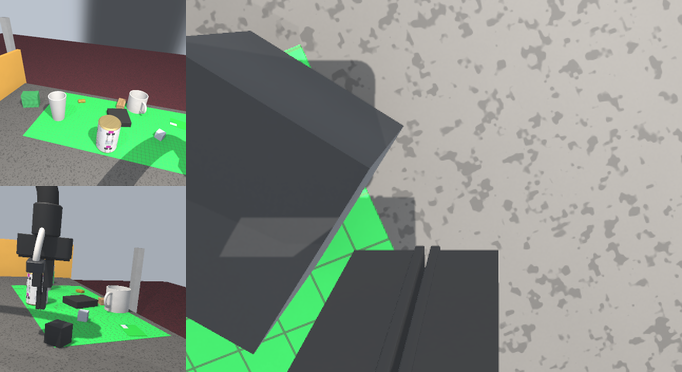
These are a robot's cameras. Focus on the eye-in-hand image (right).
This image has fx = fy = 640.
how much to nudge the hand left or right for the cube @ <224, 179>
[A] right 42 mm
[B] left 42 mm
B
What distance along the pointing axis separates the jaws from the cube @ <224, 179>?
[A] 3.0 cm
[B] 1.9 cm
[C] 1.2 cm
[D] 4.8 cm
A
